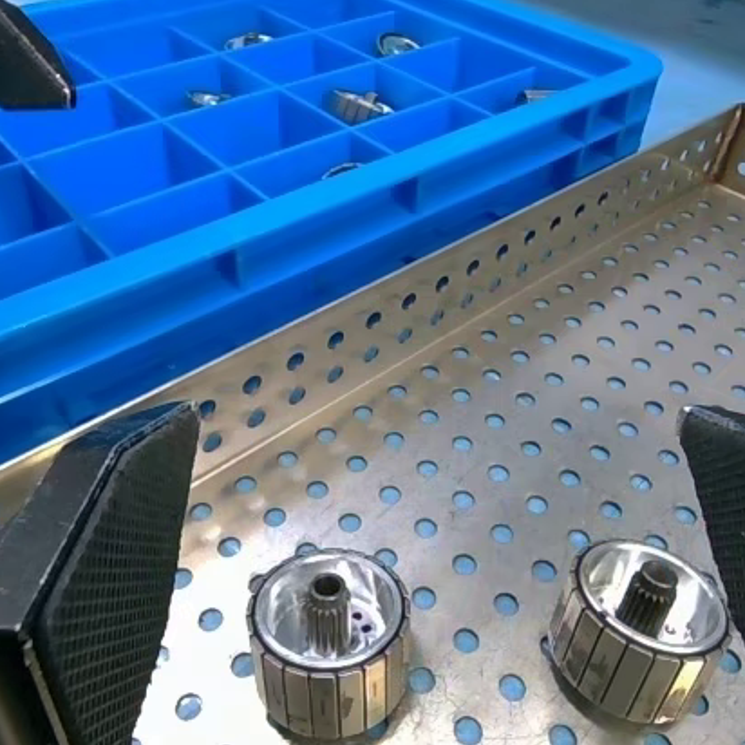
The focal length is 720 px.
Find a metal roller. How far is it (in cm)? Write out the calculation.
Pixel: (326, 619)
Endpoints: (325, 550), (333, 738)
Span in the image = √((333 - 325)² + (738 - 550)²) = 188 px
Physical span ≈ 4.1 cm
Depth = focal length · physical span / span in the image = 720 · 4.1 / 188 = 15.7 cm
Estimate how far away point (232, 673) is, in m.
0.171
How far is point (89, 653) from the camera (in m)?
0.065
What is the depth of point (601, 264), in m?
0.297
